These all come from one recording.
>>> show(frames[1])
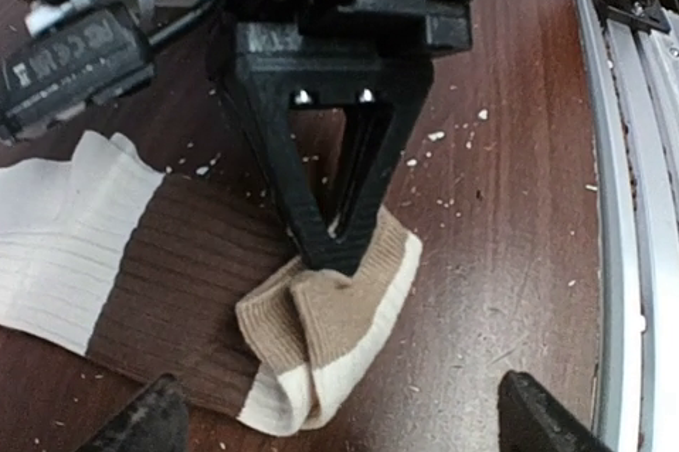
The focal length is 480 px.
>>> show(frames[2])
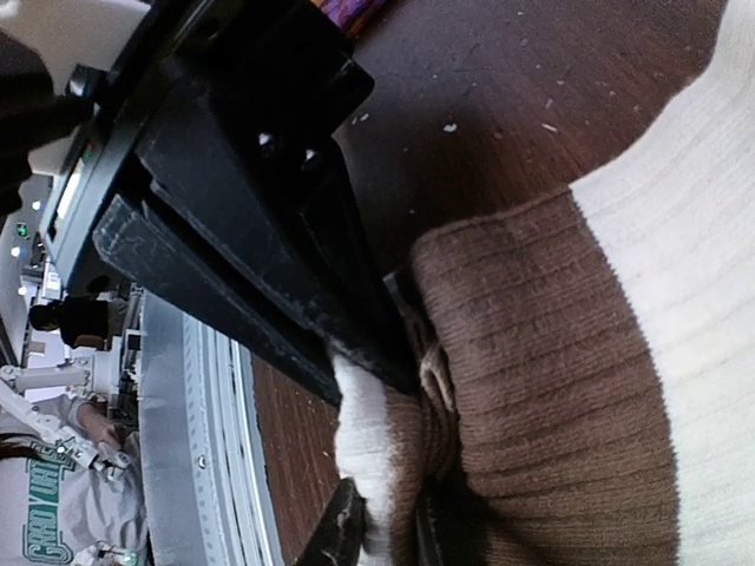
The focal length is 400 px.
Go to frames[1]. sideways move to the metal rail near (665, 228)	right 17 centimeters
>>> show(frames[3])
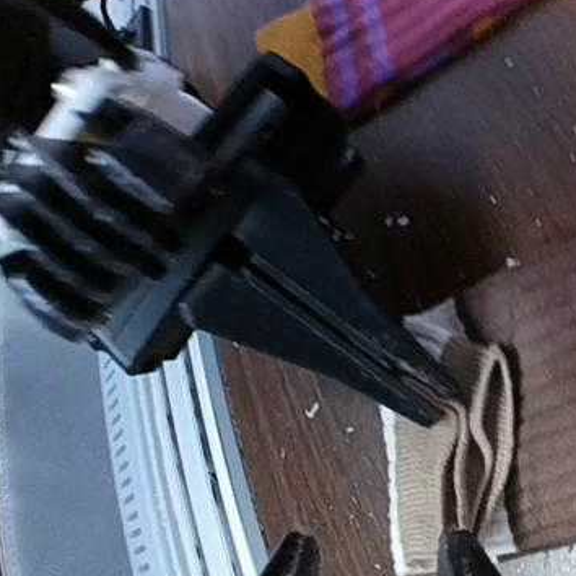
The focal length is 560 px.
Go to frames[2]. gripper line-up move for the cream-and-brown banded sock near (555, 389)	right 3 centimeters, up 4 centimeters
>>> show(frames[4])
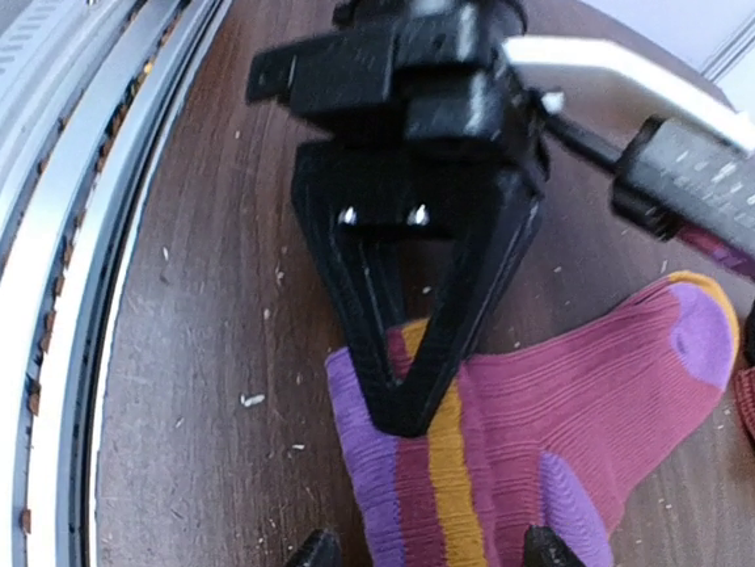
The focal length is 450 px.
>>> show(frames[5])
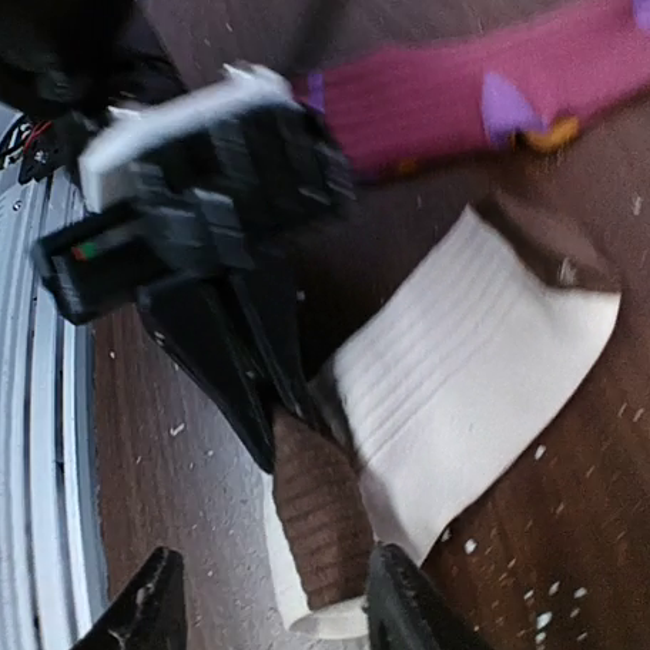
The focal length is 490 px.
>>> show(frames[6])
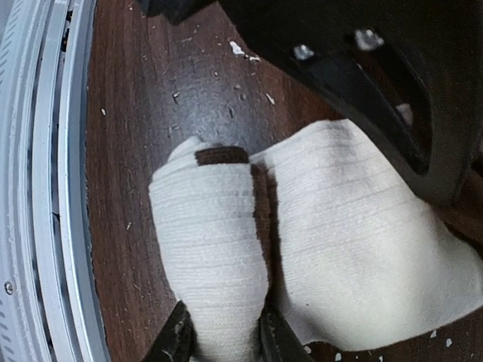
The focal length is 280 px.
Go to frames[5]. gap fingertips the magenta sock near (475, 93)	22 centimeters
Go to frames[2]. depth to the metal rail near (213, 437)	24 centimeters
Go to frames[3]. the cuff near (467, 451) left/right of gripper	right
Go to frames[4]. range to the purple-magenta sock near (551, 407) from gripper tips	9 centimeters
